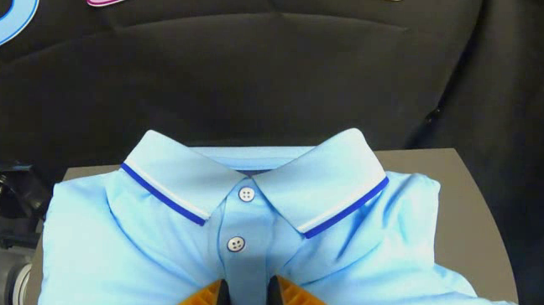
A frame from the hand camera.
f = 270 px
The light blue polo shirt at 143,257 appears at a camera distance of 14.6 cm.
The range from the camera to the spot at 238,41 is 53.6 cm.
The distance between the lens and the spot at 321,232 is 15.1 cm.
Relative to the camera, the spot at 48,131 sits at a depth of 56.1 cm.
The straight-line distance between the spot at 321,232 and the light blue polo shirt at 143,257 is 11.1 cm.
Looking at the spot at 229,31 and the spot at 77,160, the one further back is the spot at 77,160.
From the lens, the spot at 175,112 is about 63.5 cm away.
